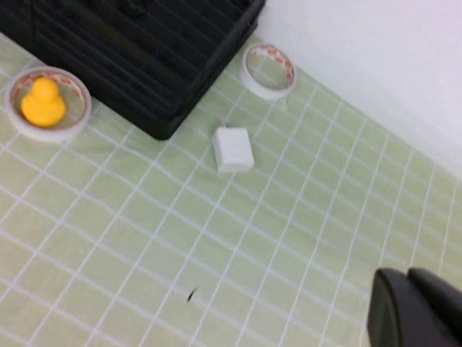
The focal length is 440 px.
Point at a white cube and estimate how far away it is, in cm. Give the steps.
Location: (229, 141)
Opposite edges: (228, 128), (237, 171)
Apparent size = √((237 - 228)² + (171 - 128)²) = 44 px
True size ≈ 5.6 cm
Depth = focal length · true size / apparent size = 440 · 5.6 / 44 = 56.0 cm
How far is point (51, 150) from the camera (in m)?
0.496
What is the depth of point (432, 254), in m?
0.646
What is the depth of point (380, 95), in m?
0.687
